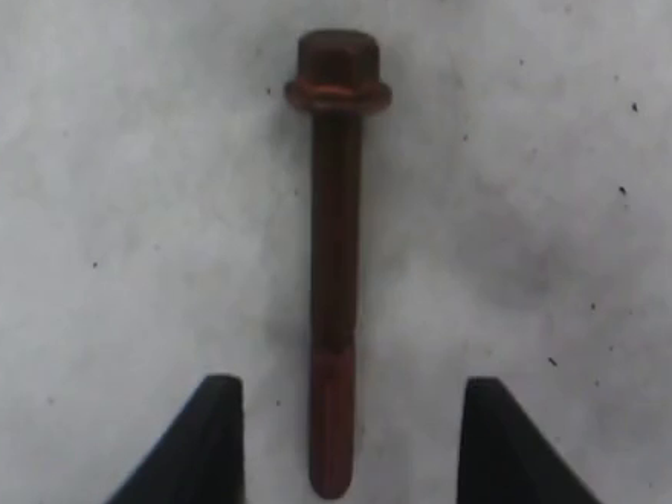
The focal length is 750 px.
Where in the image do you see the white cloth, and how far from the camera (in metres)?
[40, 104], 0.133 metres

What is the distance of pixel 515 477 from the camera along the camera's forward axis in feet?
0.304

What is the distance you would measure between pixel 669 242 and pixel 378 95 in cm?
7.3

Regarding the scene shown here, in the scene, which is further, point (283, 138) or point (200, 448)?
point (283, 138)

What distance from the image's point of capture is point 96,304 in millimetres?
145

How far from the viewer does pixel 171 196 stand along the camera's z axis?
0.462 feet

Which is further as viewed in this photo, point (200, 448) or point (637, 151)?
point (637, 151)

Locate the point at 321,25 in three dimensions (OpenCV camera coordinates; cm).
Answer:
(-0.3, -4.1, 13.5)

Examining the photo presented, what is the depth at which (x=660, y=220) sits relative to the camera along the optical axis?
156 millimetres

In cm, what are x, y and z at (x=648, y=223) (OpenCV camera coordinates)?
(6.5, -0.6, 15.6)

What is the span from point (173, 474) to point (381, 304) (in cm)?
7.0

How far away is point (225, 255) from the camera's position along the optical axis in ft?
0.477

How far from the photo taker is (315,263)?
0.447 feet

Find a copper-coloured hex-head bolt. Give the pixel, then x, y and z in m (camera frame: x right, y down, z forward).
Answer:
(336, 258), at (0.000, 0.001, 0.133)

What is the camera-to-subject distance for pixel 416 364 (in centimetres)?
15.8

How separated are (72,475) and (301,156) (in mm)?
78

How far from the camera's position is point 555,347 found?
6.34 inches

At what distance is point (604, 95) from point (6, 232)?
0.116 m

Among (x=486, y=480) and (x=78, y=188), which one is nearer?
(x=486, y=480)
